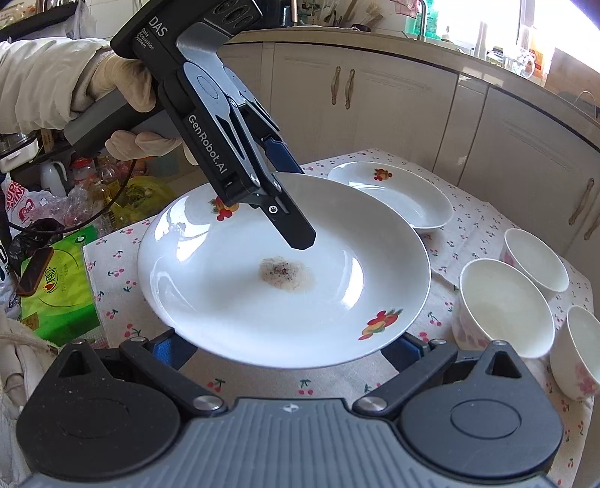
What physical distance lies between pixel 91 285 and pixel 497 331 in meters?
0.412

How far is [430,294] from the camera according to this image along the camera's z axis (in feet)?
0.849

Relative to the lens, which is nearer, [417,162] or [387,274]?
[387,274]

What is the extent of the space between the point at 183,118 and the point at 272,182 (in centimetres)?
5.7

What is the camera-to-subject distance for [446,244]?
1.075ft

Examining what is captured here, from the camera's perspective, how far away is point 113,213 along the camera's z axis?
1012 millimetres

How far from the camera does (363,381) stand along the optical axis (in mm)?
183

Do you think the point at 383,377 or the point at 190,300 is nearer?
the point at 190,300

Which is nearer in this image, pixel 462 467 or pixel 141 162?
pixel 462 467

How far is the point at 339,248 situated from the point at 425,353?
0.100 metres

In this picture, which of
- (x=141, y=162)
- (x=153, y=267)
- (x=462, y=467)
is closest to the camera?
(x=462, y=467)

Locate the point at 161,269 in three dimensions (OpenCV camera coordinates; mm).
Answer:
(-66, 7, 134)

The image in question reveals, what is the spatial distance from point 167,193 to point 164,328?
1.052 m

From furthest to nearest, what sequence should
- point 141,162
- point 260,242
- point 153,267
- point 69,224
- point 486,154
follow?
1. point 141,162
2. point 69,224
3. point 486,154
4. point 260,242
5. point 153,267

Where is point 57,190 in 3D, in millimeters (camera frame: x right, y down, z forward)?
(-1198, -341, 1040)

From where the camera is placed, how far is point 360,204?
7.26 inches

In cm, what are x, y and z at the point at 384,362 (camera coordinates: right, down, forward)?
(7.4, 8.3, 20.0)

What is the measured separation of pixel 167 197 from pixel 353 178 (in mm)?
948

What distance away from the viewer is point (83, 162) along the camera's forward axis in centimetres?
108.2

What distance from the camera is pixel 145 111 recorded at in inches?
5.75

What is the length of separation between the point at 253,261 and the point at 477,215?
415 millimetres

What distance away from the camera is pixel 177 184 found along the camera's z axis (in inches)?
61.03

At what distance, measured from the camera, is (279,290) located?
0.512 ft
